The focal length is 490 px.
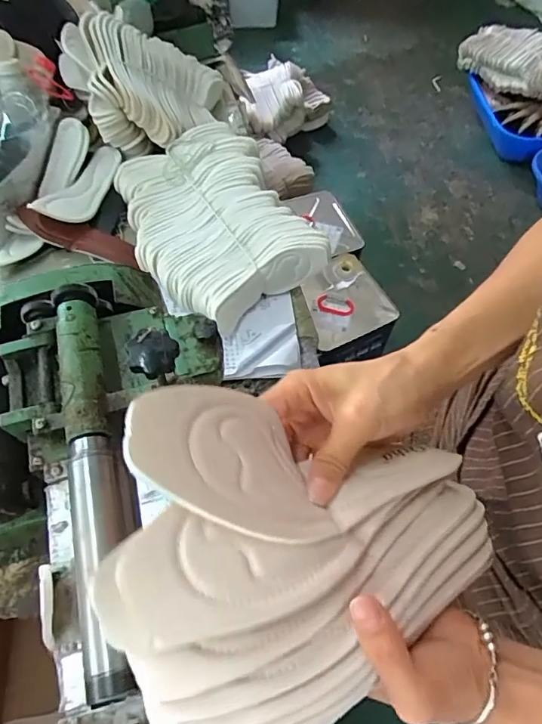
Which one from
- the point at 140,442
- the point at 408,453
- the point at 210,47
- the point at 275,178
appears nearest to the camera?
the point at 140,442

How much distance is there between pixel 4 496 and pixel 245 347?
0.366 meters

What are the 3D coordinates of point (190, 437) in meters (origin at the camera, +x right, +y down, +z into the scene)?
(-0.039, 0.037, 0.242)

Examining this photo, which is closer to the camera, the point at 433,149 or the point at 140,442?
the point at 140,442

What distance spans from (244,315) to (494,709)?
0.590 m

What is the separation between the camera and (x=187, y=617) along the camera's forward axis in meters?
0.218

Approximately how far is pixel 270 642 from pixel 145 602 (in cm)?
6.1

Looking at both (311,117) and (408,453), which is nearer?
(408,453)

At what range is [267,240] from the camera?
75.1cm

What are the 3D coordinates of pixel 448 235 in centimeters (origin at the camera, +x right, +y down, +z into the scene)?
(66.0, -46.9, 183.7)

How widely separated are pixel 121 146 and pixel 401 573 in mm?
881

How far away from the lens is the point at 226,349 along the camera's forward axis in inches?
28.37

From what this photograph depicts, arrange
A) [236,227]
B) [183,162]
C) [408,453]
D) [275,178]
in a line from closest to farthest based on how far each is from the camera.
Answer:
[408,453]
[236,227]
[183,162]
[275,178]

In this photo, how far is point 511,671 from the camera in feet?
0.854

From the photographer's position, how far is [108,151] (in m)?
0.904

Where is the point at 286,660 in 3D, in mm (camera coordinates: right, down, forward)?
(7, 137, 228)

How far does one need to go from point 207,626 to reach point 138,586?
0.116 ft

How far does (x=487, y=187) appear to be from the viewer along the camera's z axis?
1923 millimetres

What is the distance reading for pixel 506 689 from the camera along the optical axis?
0.832ft

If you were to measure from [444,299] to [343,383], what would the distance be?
4.935ft

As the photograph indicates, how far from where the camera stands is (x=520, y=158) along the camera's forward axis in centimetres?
194.8

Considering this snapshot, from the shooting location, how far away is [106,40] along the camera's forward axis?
0.931 m

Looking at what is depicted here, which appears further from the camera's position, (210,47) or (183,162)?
(210,47)
